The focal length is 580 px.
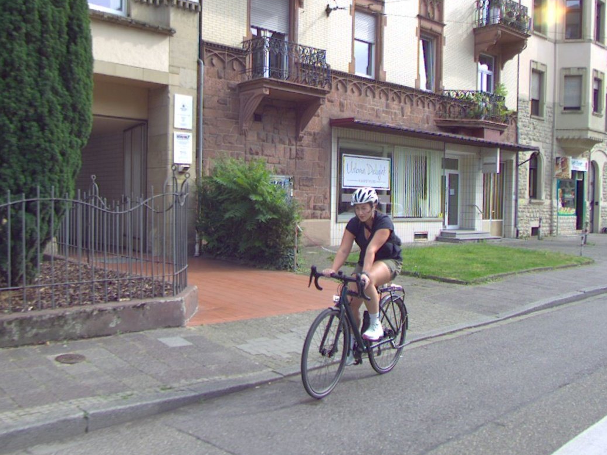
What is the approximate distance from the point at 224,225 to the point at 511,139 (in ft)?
45.9

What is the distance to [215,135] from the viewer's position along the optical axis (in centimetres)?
1427

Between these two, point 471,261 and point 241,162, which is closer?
point 241,162

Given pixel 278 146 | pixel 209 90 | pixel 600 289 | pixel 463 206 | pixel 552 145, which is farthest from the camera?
pixel 552 145

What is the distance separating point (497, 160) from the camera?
75.6 feet

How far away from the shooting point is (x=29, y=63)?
5.61 meters

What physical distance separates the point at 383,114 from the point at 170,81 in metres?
8.18

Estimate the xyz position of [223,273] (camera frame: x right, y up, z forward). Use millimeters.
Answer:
(-1495, -817, 10691)

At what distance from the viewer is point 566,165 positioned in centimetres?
2775

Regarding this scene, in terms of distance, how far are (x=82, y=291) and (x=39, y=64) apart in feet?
7.96

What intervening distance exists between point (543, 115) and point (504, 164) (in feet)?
11.6

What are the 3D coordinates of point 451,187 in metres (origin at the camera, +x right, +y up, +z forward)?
(5.72, 1.52, 24.05)

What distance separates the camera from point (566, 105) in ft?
91.5

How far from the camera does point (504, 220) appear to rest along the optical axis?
25463 mm

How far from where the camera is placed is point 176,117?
43.3 ft

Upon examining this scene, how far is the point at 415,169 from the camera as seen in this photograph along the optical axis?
20476mm

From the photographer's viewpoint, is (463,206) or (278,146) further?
(463,206)

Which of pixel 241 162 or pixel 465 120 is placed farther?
pixel 465 120

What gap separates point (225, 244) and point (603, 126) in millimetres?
22372

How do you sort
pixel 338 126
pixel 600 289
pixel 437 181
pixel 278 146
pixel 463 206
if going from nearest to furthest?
pixel 600 289, pixel 278 146, pixel 338 126, pixel 437 181, pixel 463 206

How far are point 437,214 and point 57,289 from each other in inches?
664

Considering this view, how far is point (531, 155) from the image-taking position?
26287 millimetres

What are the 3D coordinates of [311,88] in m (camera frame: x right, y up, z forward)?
(0.16, 3.50, 15.31)
